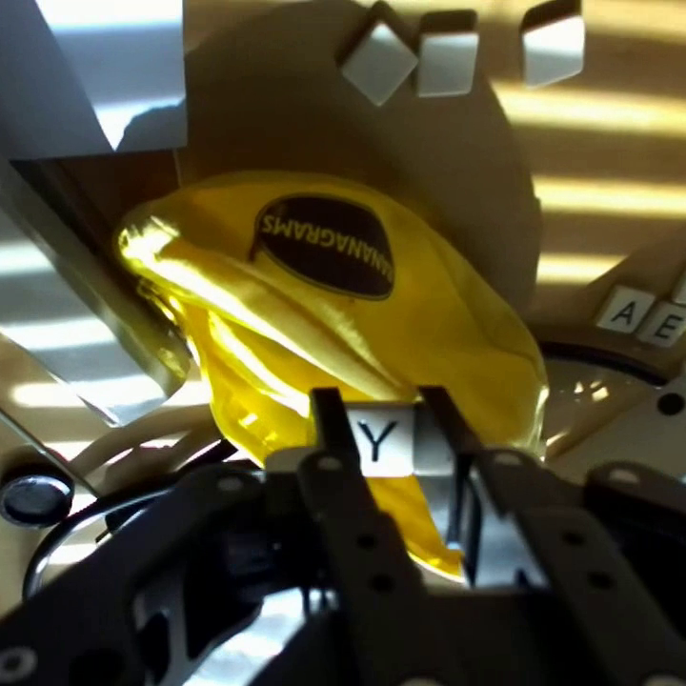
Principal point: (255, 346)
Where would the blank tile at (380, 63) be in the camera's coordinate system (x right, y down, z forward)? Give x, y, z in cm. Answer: (3.8, -8.9, 21.7)
